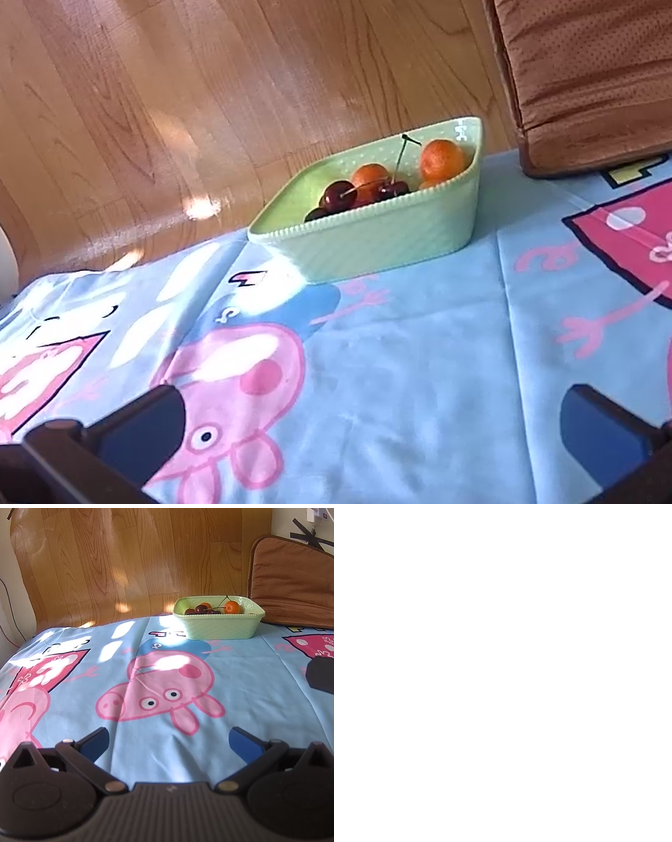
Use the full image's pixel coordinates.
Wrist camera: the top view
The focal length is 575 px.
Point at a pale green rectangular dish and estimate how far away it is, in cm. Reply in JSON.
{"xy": [384, 238], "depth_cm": 37.9}
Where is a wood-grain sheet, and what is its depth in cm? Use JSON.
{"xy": [200, 15], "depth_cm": 52.7}
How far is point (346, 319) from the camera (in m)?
0.36
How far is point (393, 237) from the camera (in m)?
0.38
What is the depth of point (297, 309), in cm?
39.5
